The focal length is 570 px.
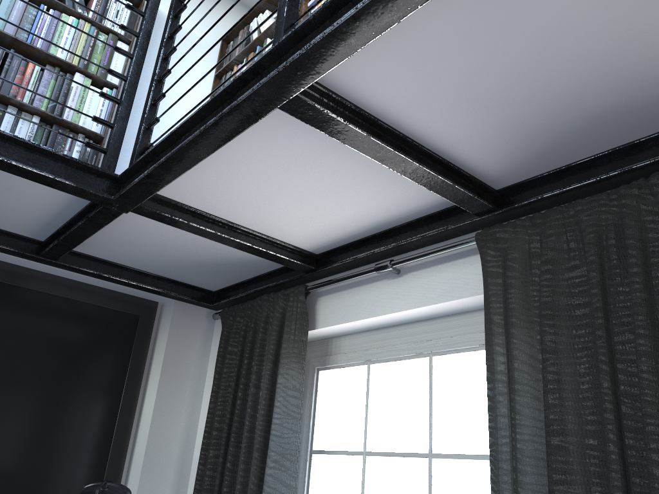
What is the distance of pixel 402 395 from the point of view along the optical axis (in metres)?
2.11

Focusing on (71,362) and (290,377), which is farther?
(71,362)

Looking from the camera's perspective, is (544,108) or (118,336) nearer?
(544,108)

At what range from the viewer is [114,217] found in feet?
6.78

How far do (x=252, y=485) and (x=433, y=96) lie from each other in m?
1.60

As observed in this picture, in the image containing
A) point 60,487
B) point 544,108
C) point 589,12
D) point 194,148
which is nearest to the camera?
point 589,12

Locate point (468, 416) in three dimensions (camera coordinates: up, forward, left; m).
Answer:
(-0.63, 1.86, -0.46)

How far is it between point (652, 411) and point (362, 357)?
1221 mm

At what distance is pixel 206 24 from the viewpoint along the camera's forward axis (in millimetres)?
3609

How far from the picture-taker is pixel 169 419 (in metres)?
2.78

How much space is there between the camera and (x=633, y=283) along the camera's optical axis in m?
1.33

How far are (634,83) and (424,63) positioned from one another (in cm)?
48

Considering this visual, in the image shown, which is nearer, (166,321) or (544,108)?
(544,108)

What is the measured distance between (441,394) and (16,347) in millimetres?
1870

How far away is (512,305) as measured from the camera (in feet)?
5.12

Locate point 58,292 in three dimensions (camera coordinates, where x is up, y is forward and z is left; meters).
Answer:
(-0.33, 2.71, 1.29)

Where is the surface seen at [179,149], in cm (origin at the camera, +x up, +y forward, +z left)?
(20, 156, 41)

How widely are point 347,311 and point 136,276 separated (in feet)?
3.81

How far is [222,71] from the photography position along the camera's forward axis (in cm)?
348

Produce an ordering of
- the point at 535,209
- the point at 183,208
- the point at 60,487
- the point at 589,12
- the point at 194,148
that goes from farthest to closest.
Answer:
the point at 60,487
the point at 183,208
the point at 535,209
the point at 194,148
the point at 589,12

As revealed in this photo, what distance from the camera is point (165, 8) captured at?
11.3ft

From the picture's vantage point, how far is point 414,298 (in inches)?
79.5

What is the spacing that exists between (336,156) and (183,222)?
0.69 metres
